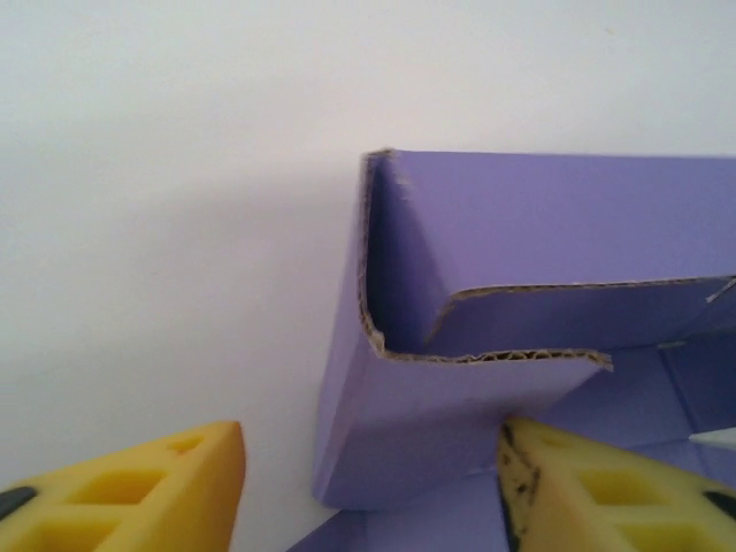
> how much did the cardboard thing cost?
can't tell from a photo
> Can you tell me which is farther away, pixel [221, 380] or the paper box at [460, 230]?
pixel [221, 380]
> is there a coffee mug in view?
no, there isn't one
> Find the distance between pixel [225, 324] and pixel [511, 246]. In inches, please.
4.8
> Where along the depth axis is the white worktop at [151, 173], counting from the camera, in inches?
7.5
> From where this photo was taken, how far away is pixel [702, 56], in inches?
12.4
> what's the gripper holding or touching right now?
its jaws are open around a side wall of the purple cardboard box, and it doesn't seem to have closed on it yet.
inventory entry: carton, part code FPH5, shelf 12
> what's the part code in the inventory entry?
the part code is FPH5.
